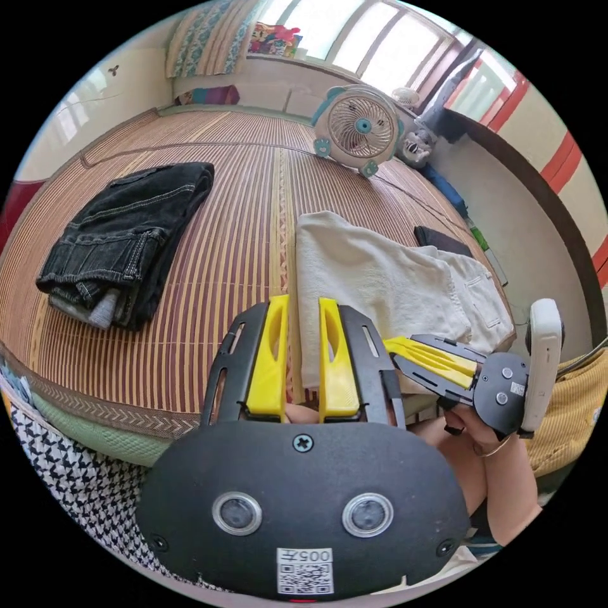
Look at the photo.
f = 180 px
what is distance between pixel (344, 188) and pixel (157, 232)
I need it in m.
0.532
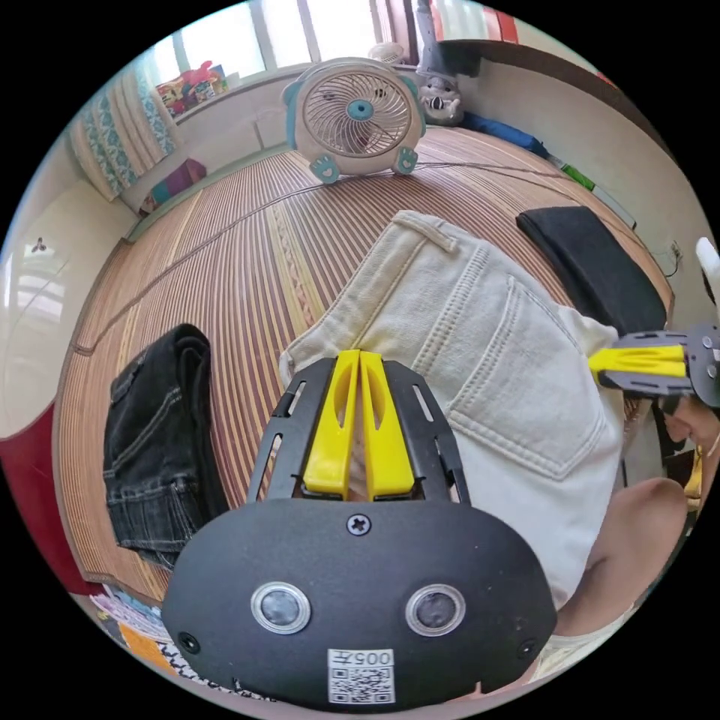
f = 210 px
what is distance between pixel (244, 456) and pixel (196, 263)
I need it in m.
0.483
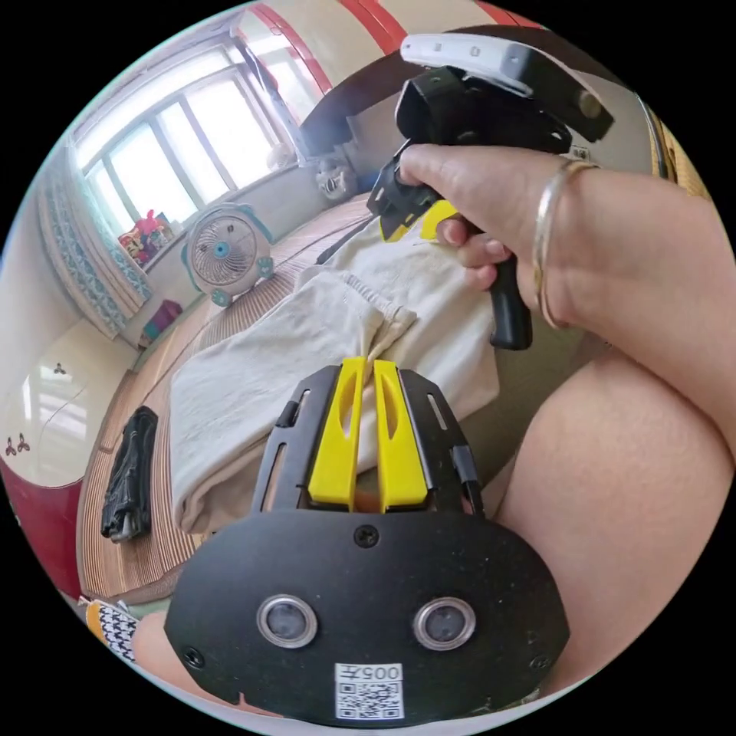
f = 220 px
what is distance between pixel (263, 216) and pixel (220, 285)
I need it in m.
1.351
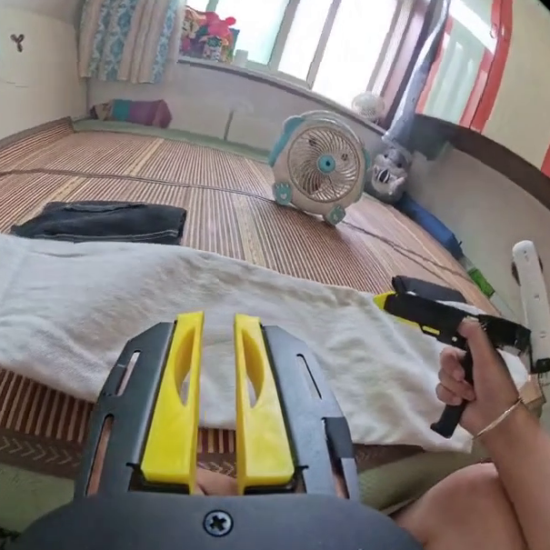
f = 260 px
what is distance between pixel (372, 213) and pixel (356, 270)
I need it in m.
0.914
